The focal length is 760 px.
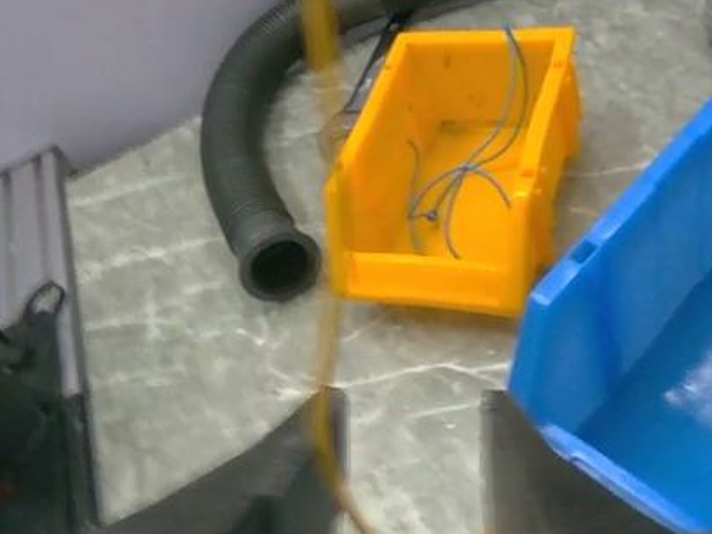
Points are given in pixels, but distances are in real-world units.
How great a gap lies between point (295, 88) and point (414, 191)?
0.192 m

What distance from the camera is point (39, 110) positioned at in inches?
26.91

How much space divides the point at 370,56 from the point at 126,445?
361 mm

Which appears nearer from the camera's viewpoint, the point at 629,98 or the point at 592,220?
the point at 592,220

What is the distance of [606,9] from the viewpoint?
0.585 m

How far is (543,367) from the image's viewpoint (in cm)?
32.3

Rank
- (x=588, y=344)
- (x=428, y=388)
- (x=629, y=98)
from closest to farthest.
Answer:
1. (x=588, y=344)
2. (x=428, y=388)
3. (x=629, y=98)

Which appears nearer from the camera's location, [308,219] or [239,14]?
[308,219]

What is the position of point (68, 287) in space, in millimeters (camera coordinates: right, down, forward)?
(-210, 16, 586)

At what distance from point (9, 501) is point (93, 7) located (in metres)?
0.385

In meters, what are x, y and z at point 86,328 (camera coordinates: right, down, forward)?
(-0.189, 0.045, 0.559)

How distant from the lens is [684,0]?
22.09 inches

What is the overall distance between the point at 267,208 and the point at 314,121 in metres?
0.139

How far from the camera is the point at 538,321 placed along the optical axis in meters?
0.310

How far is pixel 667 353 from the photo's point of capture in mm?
389

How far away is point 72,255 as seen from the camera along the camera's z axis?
0.617 metres

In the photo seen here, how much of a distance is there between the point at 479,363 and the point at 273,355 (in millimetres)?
134

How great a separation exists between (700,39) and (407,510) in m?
0.394

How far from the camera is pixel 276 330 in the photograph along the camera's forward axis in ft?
1.627

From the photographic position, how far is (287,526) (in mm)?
80

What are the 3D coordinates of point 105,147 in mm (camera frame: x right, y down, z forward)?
(-225, -107, 724)

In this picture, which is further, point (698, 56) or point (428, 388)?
point (698, 56)

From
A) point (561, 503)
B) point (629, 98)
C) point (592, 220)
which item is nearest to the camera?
point (561, 503)
